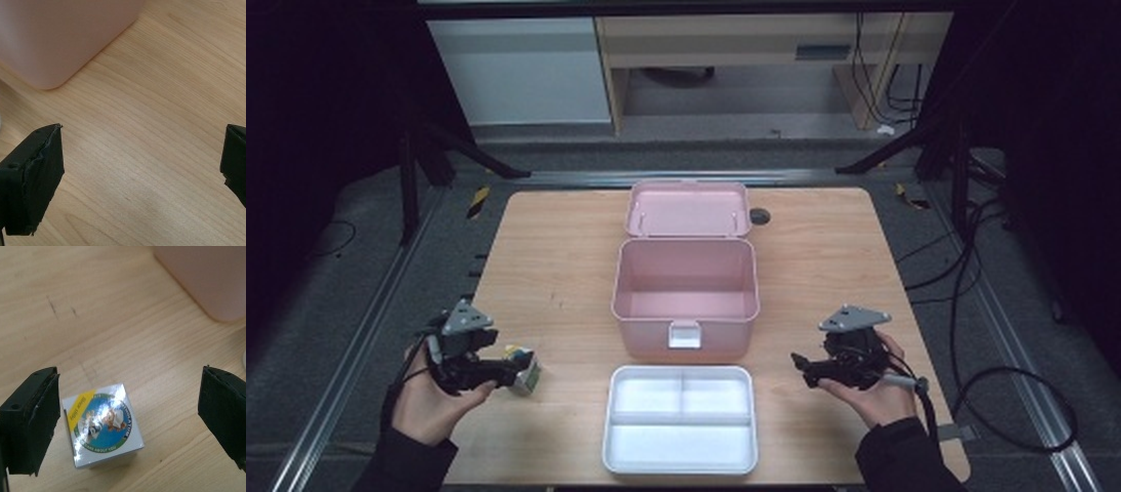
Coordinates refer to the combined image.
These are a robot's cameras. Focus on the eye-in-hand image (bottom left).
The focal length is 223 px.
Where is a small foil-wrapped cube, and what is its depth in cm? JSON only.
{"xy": [104, 425], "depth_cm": 14.3}
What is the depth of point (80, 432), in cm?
14.2
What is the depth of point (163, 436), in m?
0.203
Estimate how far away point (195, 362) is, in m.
0.230
